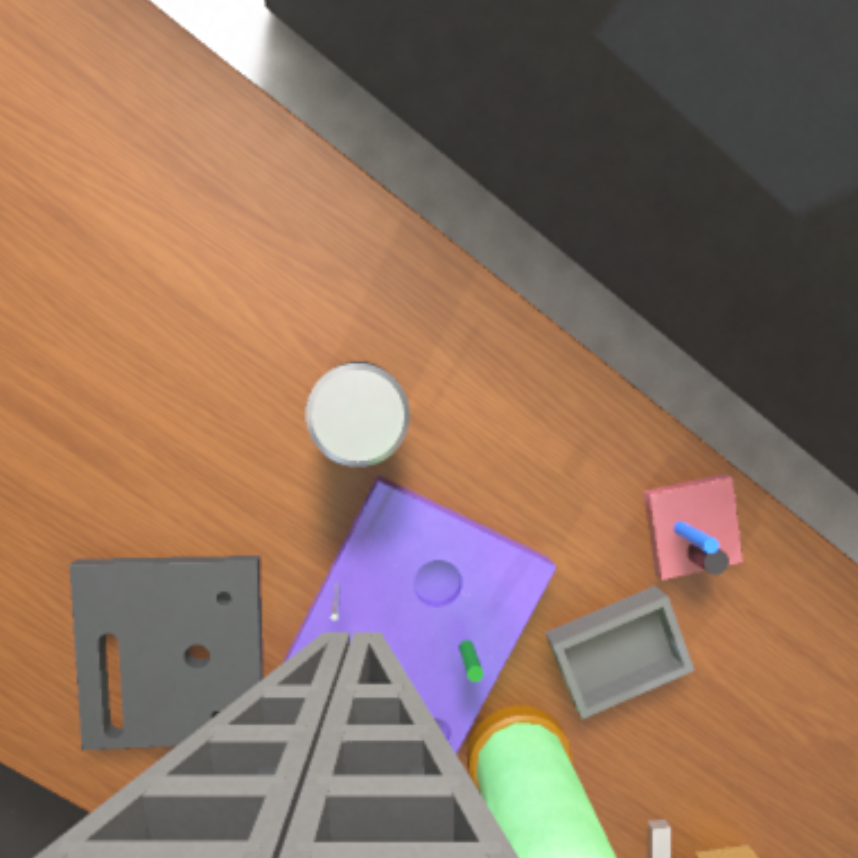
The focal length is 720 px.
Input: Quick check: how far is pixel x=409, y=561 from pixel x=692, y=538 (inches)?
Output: Approximately 8.8 in.
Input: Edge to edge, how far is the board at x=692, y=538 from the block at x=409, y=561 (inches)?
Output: Approximately 3.6 in.
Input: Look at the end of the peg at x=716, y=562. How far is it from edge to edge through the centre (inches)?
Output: Approximately 0.8 in.
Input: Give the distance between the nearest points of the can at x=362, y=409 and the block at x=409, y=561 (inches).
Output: Approximately 1.1 in.
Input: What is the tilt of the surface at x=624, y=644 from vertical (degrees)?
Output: Approximately 90°.
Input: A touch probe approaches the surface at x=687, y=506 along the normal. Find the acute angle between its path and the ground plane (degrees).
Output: Approximately 90°.
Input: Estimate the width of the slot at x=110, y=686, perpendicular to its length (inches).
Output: Approximately 0.6 in.
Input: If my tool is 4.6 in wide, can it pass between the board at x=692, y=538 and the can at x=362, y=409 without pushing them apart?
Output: Yes.
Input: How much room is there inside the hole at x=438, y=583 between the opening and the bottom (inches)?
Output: Approximately 0.5 in.
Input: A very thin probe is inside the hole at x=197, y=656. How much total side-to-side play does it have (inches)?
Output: Approximately 0.8 in.
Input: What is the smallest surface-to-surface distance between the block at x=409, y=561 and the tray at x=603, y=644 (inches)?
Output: Approximately 1.2 in.
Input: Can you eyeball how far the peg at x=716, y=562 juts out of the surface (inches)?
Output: Approximately 1.2 in.
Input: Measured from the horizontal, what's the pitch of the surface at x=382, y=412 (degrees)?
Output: Approximately 0°.
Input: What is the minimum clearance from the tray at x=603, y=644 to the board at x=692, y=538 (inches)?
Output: Approximately 0.4 in.
